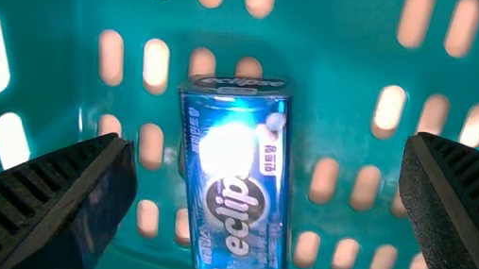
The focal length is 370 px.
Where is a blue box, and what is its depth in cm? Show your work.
Position in the image: (235, 117)
Edges: (185, 176), (288, 176)
Size in the image = 288 − 185 = 103 px
Actual size ≈ 3.7 cm
Distance = focal length × actual size ÷ size in the image = 370 × 3.7 ÷ 103 = 13.3 cm
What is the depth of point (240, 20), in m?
0.14
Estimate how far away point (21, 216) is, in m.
0.08
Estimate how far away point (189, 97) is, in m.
0.12
